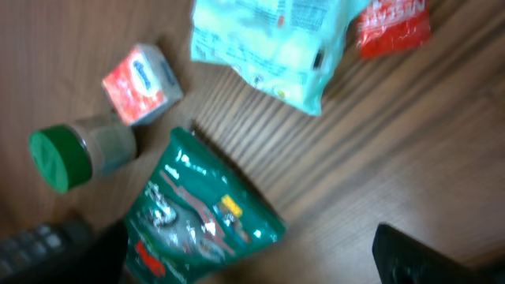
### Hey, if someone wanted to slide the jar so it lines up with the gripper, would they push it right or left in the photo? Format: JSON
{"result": "right"}

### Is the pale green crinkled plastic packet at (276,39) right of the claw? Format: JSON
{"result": true}

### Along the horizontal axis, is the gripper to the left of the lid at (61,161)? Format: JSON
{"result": false}

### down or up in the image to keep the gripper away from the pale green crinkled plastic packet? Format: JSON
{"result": "down"}

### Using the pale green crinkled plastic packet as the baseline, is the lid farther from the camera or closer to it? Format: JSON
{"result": "farther"}

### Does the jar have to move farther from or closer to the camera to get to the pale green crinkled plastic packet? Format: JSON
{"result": "closer"}

